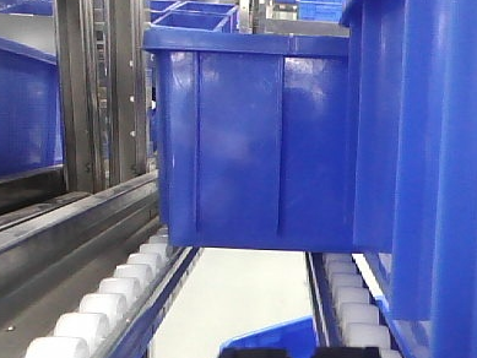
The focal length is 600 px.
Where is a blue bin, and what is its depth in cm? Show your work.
Position in the image: (258, 156)
Opposite edges: (245, 247), (251, 36)
Size in pixels = √((251 - 245)² + (247 - 36)²) = 211 px
Actual size ≈ 17.7 cm
Distance = focal length · actual size / size in pixels = 600 · 17.7 / 211 = 50.3 cm
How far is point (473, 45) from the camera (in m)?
0.191
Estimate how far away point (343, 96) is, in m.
0.491
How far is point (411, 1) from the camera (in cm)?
24.5
